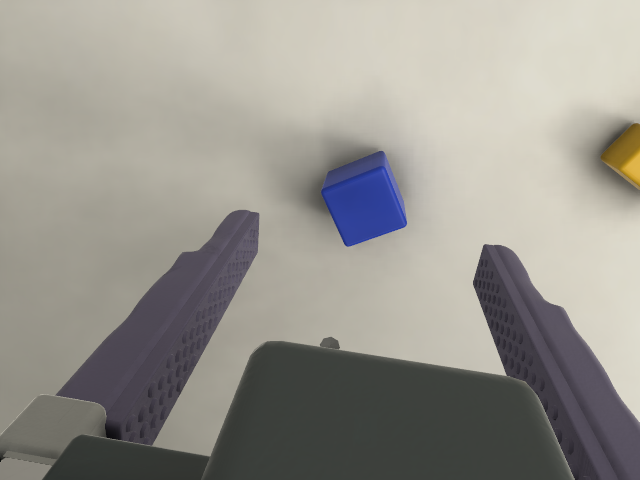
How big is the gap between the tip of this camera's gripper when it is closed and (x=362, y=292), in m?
0.086

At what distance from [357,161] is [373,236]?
3.8cm

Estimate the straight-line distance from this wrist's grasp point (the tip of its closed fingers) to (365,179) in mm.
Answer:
37

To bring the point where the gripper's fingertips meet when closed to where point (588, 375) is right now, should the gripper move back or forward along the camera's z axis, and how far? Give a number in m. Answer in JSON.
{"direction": "back", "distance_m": 0.068}

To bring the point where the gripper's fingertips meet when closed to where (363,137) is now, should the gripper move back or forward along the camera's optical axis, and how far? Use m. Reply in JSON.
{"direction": "forward", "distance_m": 0.046}

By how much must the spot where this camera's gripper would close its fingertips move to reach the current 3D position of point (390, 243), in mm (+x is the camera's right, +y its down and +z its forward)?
(19, -1, 67)

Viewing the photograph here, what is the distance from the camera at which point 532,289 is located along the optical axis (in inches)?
5.25

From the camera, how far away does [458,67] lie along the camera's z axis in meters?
0.197

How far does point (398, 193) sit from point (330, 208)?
0.034 meters

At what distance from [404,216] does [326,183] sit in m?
0.037

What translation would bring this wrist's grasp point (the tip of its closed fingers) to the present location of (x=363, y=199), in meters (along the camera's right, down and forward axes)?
(0.001, -0.020, 0.027)

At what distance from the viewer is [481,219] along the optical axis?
8.82 inches

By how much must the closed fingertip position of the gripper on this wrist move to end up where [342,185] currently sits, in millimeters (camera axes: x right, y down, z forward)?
(-8, -26, 26)

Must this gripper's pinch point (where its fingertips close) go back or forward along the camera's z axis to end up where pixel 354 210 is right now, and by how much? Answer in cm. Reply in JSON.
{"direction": "forward", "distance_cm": 3.0}

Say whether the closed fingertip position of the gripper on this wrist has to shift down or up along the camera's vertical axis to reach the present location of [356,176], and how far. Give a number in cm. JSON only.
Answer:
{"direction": "up", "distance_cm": 3.0}

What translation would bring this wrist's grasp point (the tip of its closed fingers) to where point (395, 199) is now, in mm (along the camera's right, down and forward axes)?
(15, -20, 26)

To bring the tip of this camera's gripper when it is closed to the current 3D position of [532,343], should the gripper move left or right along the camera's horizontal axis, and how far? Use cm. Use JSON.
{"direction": "right", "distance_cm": 3.4}

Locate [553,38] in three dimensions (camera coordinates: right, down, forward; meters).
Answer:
(0.097, -0.084, 0.188)

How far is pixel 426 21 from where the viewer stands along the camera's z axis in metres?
0.191

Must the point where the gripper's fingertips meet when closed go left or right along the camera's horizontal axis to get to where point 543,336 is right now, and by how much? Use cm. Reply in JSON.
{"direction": "right", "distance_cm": 3.8}
